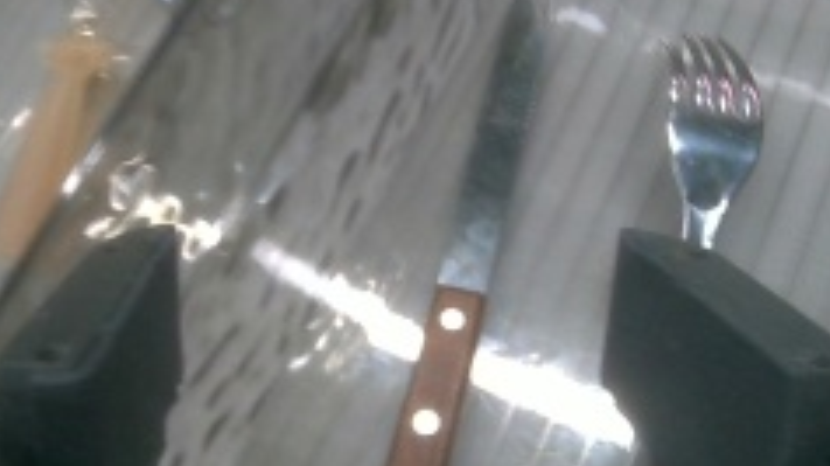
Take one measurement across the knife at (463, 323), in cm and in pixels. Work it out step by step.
True size ≈ 1.5 cm
Endpoints: (429, 314), (483, 329)
Apparent size = √((483 - 429)² + (329 - 314)²) = 56 px
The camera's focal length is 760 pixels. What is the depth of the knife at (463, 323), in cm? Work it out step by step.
Distance = focal length · true size / apparent size = 760 · 1.5 / 56 = 20.4 cm
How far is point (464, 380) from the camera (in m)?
0.200
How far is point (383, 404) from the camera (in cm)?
20.4
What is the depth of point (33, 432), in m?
0.068
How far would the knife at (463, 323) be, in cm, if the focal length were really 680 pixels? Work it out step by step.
Distance = focal length · true size / apparent size = 680 · 1.5 / 56 = 18.2 cm
